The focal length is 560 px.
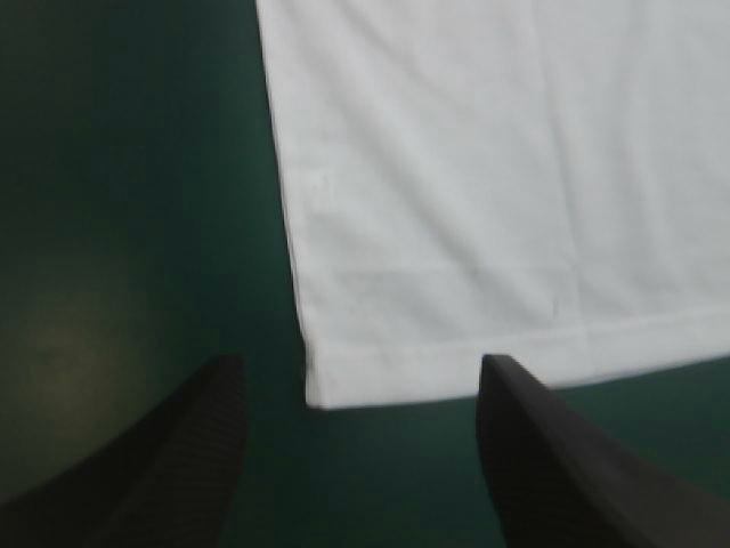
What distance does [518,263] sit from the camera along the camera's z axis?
0.261 m

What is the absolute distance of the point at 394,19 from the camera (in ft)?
0.919

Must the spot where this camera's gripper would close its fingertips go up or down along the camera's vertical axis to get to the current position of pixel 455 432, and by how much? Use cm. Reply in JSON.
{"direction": "down", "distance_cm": 5.1}

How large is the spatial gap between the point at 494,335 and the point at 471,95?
116 millimetres

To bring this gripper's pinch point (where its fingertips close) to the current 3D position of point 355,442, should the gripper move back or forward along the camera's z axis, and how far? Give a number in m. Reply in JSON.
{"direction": "forward", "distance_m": 0.122}

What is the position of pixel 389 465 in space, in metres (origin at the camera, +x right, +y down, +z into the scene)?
(0.012, 0.094, 0.243)

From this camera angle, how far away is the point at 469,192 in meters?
0.265

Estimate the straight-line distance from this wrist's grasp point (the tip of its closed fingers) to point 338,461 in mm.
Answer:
136

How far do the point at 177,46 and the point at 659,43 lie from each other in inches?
9.40

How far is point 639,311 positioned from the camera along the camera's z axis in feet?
0.872

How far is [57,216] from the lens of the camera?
0.247m

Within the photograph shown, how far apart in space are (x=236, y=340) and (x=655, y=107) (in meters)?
0.230

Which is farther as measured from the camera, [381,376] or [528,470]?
[381,376]

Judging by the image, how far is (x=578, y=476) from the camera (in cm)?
7.4

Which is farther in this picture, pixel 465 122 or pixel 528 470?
pixel 465 122

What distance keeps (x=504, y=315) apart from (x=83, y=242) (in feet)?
0.618

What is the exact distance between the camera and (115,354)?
0.239 metres

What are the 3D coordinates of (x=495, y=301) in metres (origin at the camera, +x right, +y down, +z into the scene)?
(0.062, 0.026, 0.258)

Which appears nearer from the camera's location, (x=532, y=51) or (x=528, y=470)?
(x=528, y=470)

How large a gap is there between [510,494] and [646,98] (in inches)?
9.67

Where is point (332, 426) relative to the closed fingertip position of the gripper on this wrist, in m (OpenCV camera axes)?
(-0.014, 0.046, 0.123)

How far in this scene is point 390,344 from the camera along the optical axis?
24.9 cm

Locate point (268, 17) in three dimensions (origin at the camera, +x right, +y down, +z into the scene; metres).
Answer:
(-0.044, -0.110, 0.274)

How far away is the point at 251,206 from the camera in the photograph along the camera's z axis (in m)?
0.255

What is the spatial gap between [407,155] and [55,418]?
0.188 meters
